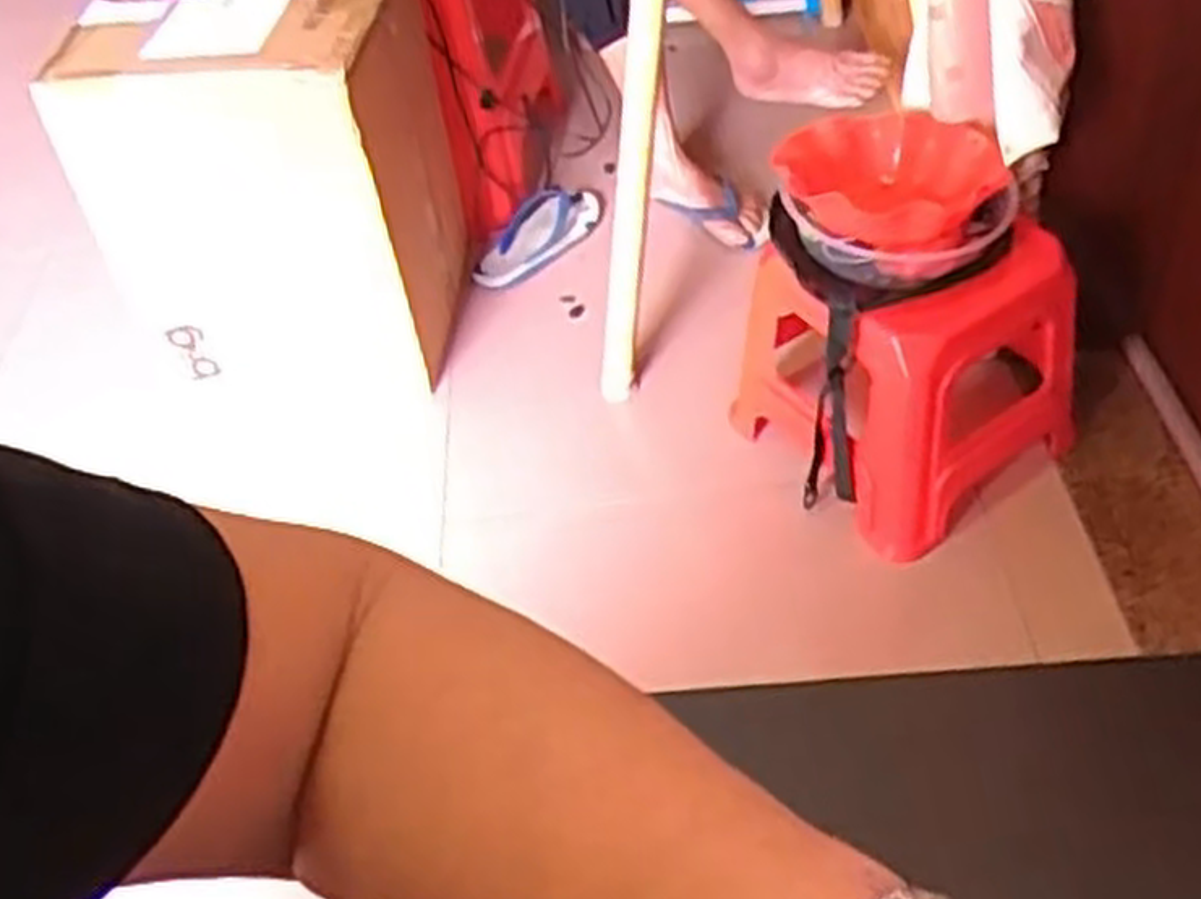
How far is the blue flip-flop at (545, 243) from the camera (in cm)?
182.5
